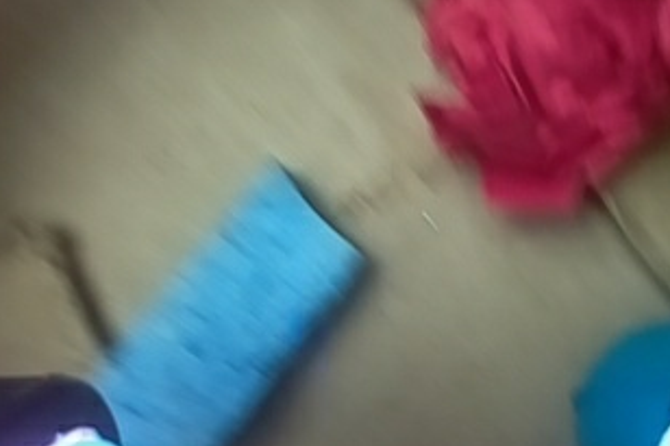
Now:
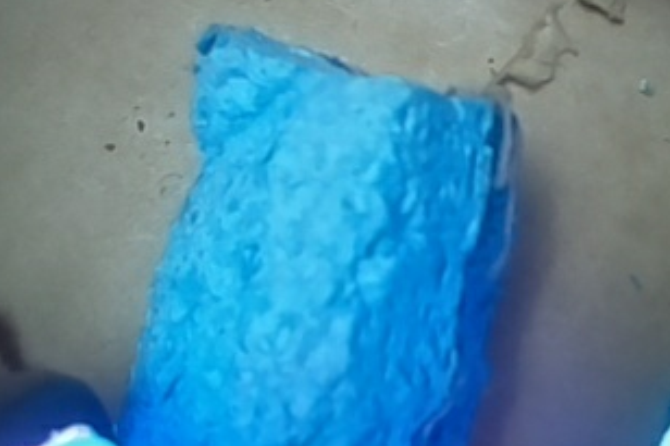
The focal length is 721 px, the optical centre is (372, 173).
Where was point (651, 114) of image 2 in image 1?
[427, 237]
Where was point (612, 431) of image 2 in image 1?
[352, 384]
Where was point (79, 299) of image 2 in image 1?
[116, 238]
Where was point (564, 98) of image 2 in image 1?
[387, 215]
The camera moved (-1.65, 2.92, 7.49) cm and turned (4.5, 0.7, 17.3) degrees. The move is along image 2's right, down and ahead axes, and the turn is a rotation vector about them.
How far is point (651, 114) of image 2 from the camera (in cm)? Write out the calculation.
In image 1: (427, 237)
Lens distortion: small
Corrected for the turn = (427, 237) rotated by (-4.5, -0.7, -17.3) degrees = (444, 275)
Parallax in x = 444 - 651 = -207 px
Pixels from centre = 444 - 372 = 72 px
Depth = (focal length * move right - pixels from centre * move ahead) / parallax = (721 * (-1.65) - 72 * 7.49) / (-207) = (-1189.65 - 539.28) / (-207) = -1728.93 / (-207) = 8.4 cm
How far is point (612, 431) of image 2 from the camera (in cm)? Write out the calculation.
In image 1: (352, 384)
Lens distortion: small
Corrected for the turn = (352, 384) rotated by (-4.5, -0.7, -17.3) degrees = (417, 444)
Parallax in x = 417 - 612 = -195 px
Pixels from centre = 417 - 372 = 45 px
Depth = (focal length * move right - pixels from centre * move ahead) / parallax = (721 * (-1.65) - 45 * 7.49) / (-195) = (-1189.65 - 337.05) / (-195) = -1526.7 / (-195) = 7.8 cm
